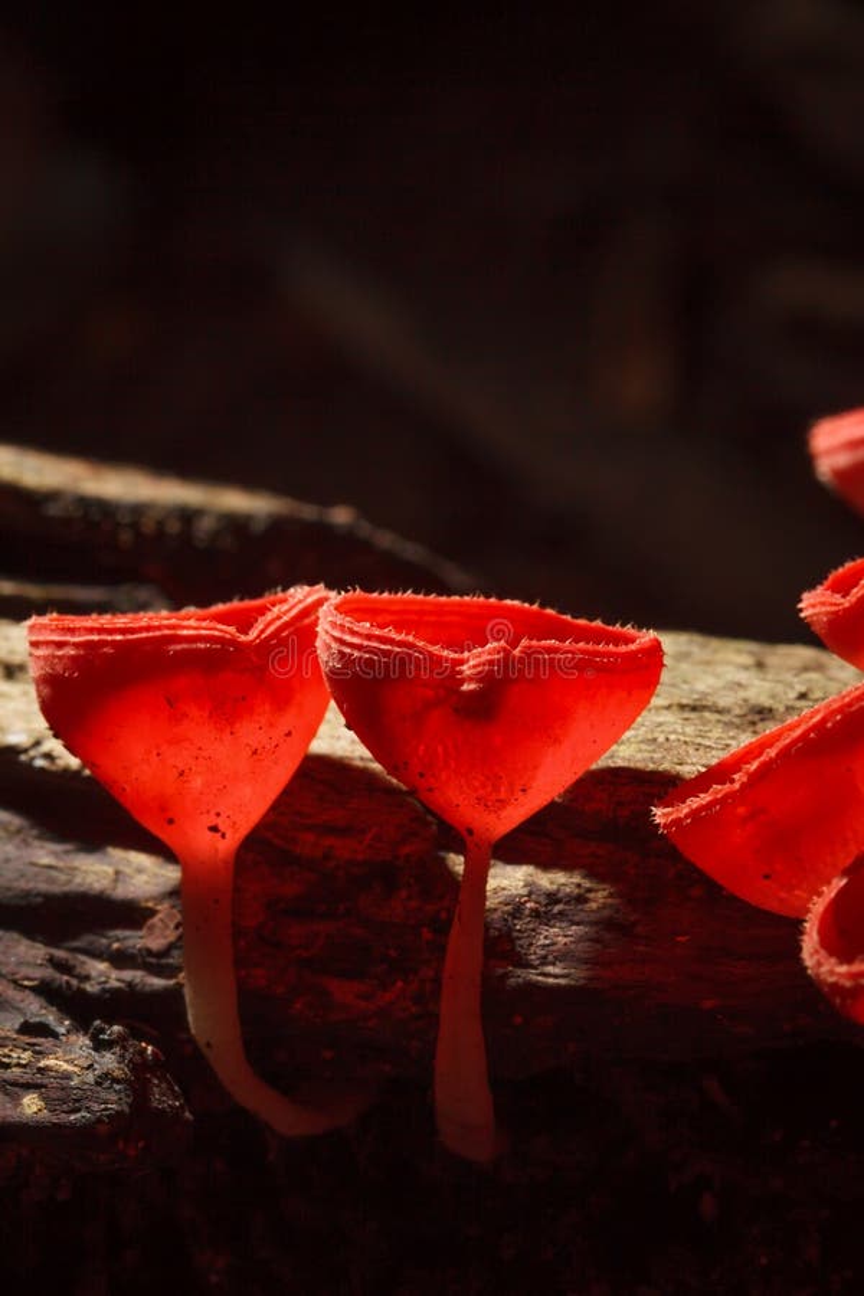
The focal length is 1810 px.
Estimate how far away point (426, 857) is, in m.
0.165
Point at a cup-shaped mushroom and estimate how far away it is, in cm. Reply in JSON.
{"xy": [478, 756], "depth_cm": 14.1}
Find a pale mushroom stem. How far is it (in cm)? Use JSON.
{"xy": [464, 1024], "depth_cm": 15.3}
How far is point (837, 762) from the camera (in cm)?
13.8
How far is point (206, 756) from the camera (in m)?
0.149
